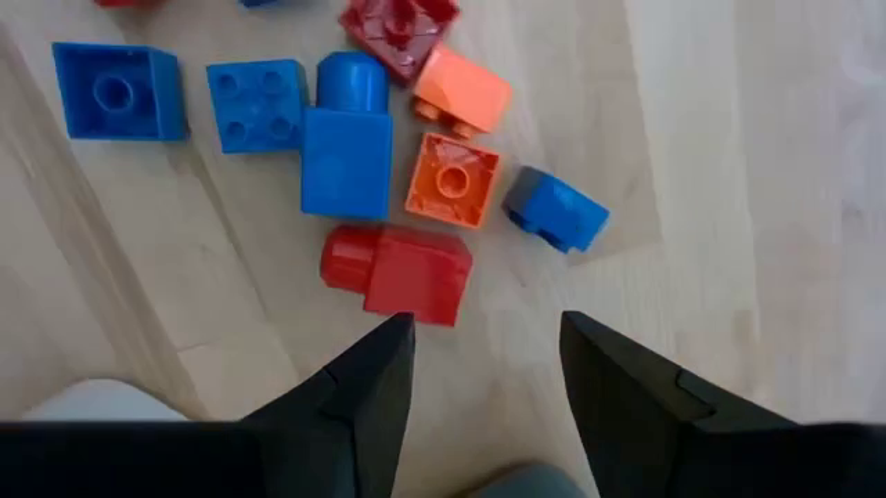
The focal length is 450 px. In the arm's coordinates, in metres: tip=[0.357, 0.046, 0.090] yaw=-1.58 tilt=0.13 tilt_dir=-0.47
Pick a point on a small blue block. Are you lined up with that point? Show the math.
Small blue block: pixel (259, 89)
Spot straight below the gripper: (461, 254)
Error right in the picture ≈ -0.075 m
Error up in the picture ≈ 0.062 m
Picture right, in the arm's axes = (cos(yaw), sin(yaw)) = (cos(-1.58), sin(-1.58)) = (-0.009, -1.000)
Picture up, in the arm's axes = (-sin(yaw), cos(yaw)) = (1.000, -0.009)
Move = error right * picture right + error up * picture up = -0.075 * (-0.009, -1.000) + 0.062 * (1.000, -0.009) = (0.063, 0.074) m
Goal = tip + move = (0.357, 0.046) + (0.063, 0.074) = (0.420, 0.120) m
Length of the move = sqrt(0.063^2 + 0.074^2) = 0.097 m
Lined up (within 0.02 m)? 0.097 >= 0.02, so no
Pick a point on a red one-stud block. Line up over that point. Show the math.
Red one-stud block: pixel (402, 264)
Spot straight below the gripper: (461, 254)
Error right in the picture ≈ -0.024 m
Error up in the picture ≈ -0.003 m
Picture right, in the arm's axes = (cos(yaw), sin(yaw)) = (cos(-1.58), sin(-1.58)) = (-0.009, -1.000)
Picture up, in the arm's axes = (-sin(yaw), cos(yaw)) = (1.000, -0.009)
Move = error right * picture right + error up * picture up = -0.024 * (-0.009, -1.000) + (-0.003) * (1.000, -0.009) = (-0.003, 0.024) m
Goal = tip + move = (0.357, 0.046) + (-0.003, 0.024) = (0.354, 0.070) m
Length of the move = sqrt((-0.003)^2 + 0.024^2) = 0.024 m
Lined up already (within 0.02 m)? 0.024 >= 0.02, so no
